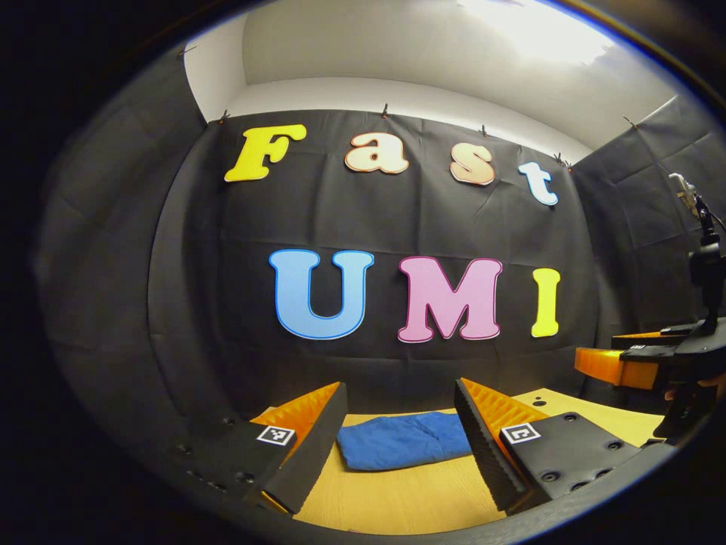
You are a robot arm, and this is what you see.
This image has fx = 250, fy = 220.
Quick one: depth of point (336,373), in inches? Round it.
27 in
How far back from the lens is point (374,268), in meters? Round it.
0.72 m
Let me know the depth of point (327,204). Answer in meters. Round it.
0.74 m
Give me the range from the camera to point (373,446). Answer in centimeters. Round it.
46 cm
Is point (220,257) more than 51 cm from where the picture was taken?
yes
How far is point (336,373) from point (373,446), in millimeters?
289 mm
